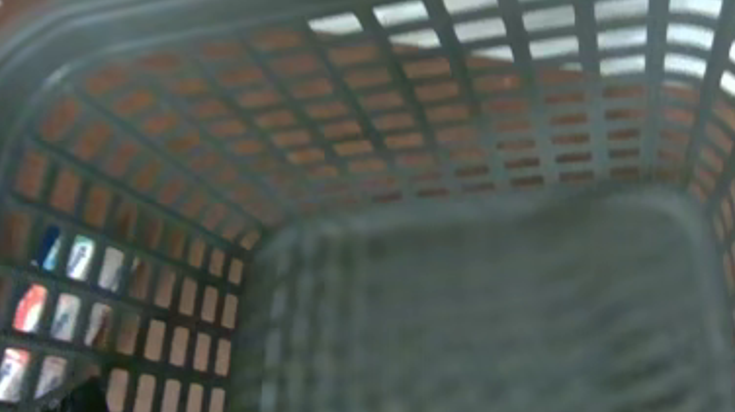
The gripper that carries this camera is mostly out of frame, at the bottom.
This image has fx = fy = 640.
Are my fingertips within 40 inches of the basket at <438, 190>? Yes.
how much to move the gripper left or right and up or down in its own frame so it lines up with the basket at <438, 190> 0.3 inches left; 5.5 inches down.
